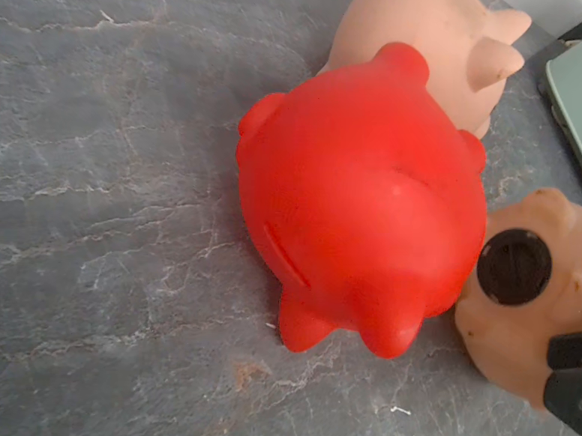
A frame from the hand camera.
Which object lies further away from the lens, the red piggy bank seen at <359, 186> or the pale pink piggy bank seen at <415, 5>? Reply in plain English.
The pale pink piggy bank.
